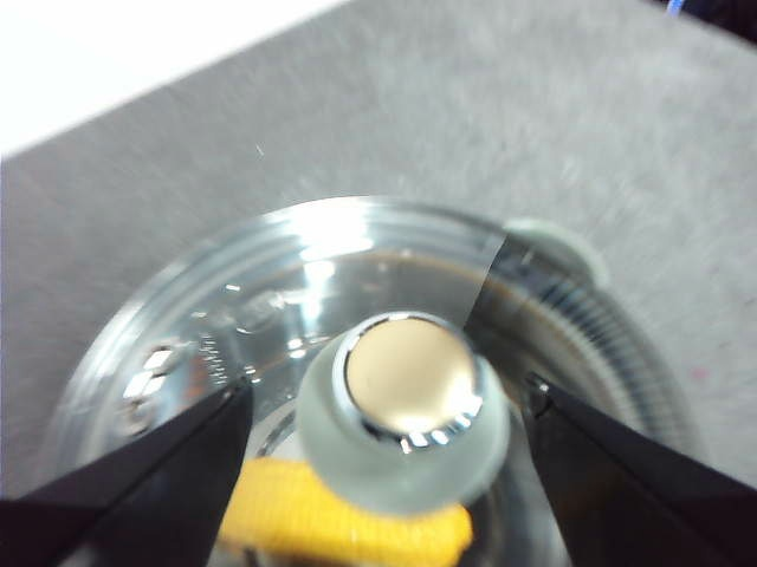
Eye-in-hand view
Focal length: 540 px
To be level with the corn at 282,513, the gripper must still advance 7 centimeters.
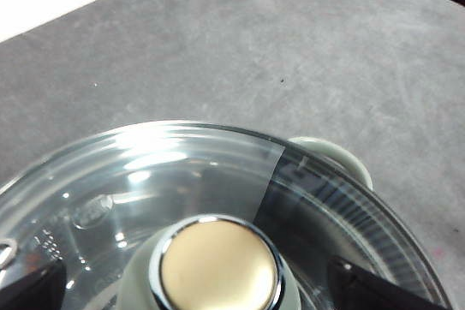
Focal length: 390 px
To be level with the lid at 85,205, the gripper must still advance 9 centimeters.
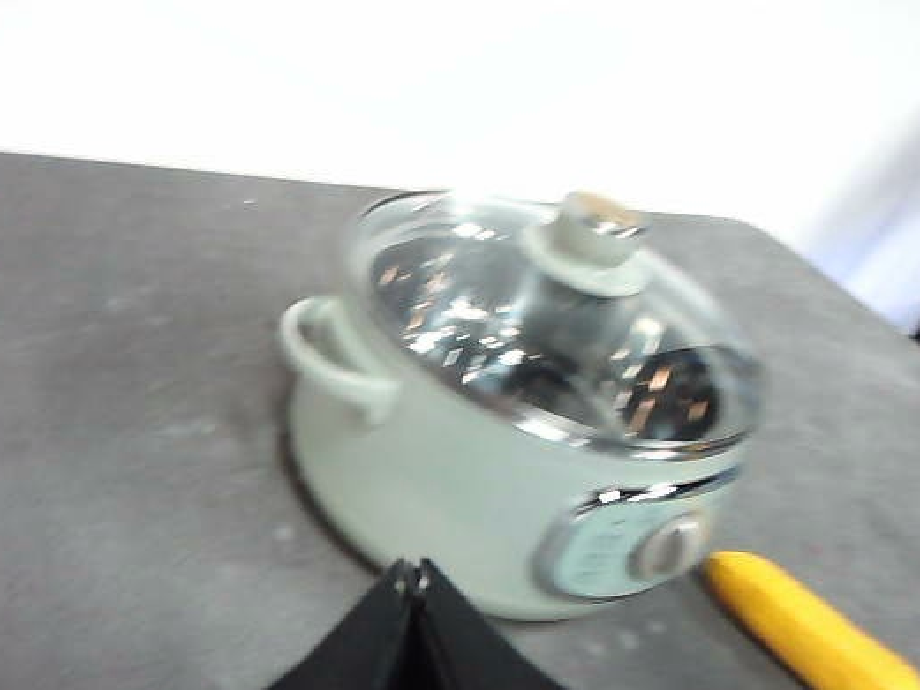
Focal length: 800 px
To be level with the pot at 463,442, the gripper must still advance 21 centimeters.
